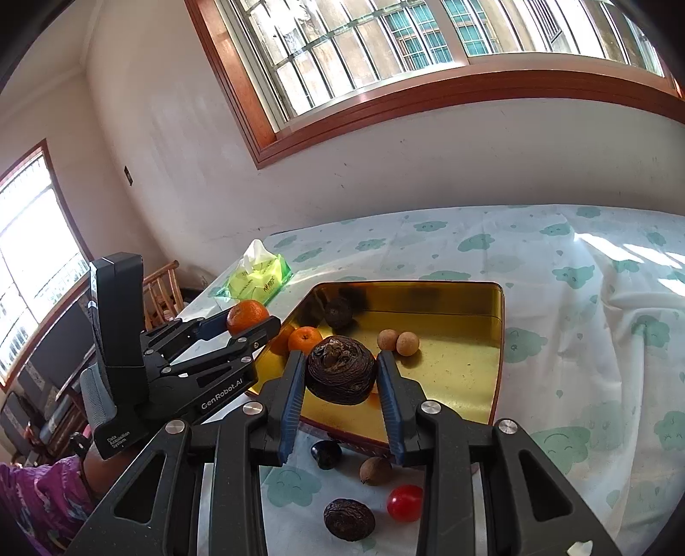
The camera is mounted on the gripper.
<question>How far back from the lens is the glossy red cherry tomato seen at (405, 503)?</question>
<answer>about 12.9cm</answer>
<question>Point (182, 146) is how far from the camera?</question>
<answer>about 104.5cm</answer>
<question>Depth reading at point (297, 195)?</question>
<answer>about 88.6cm</answer>
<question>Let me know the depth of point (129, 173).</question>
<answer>about 166.7cm</answer>
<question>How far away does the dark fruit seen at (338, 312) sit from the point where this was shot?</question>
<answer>about 33.3cm</answer>
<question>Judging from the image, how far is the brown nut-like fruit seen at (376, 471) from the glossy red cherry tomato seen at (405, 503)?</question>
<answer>about 3.7cm</answer>
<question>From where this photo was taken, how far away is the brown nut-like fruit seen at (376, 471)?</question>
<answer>about 16.1cm</answer>
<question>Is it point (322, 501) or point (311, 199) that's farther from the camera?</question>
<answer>point (311, 199)</answer>
